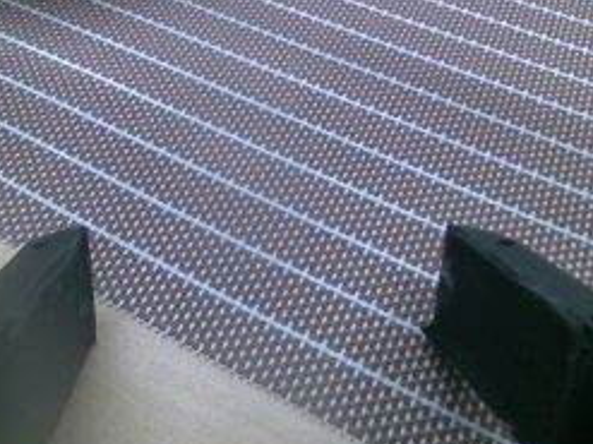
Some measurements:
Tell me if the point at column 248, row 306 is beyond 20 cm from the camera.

Nope.

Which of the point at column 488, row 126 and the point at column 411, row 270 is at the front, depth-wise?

The point at column 411, row 270.

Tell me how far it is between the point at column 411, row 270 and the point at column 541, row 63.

Approx. 7.9 cm.

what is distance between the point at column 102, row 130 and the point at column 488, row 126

Approx. 9.8 cm.

